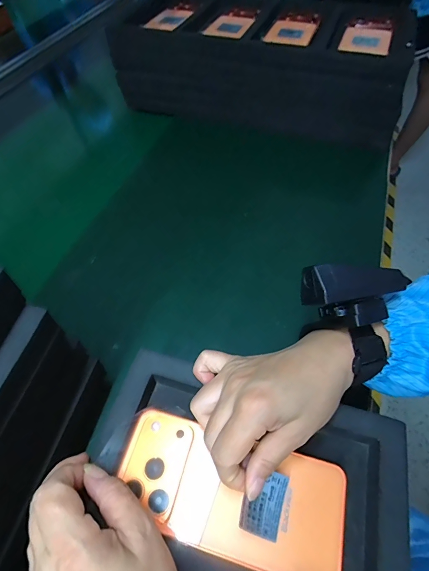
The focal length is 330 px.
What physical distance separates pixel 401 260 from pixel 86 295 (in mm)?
1333

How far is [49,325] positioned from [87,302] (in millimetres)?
181

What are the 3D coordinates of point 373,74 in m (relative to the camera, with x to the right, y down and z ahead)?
(0.221, -0.294, 0.457)

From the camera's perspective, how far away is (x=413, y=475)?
0.942 metres

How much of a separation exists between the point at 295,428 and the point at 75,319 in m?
0.272

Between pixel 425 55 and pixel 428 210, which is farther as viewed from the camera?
pixel 428 210

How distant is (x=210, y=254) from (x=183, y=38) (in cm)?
36.5

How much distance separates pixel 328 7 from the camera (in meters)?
0.596

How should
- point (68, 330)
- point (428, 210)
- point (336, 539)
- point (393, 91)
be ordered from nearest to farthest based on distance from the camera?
point (336, 539)
point (68, 330)
point (393, 91)
point (428, 210)

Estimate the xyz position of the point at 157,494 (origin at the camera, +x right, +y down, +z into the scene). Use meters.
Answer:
(-0.041, 0.150, 0.236)

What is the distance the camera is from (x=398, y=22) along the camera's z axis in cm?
53.1

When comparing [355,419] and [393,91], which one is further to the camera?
[393,91]

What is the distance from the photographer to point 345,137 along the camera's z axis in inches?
20.14

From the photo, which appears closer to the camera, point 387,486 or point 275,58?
point 387,486

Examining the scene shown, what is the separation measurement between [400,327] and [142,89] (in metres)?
0.589

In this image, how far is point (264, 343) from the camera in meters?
0.360

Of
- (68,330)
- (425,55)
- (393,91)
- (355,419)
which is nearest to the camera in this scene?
(355,419)

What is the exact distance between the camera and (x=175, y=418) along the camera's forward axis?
0.874 feet

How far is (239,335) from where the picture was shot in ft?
1.197

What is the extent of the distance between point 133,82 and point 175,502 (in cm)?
64.2

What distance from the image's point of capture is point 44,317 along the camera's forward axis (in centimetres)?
21.0

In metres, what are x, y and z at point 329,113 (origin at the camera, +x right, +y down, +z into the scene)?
(0.174, -0.261, 0.498)

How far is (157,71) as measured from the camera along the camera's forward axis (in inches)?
22.28
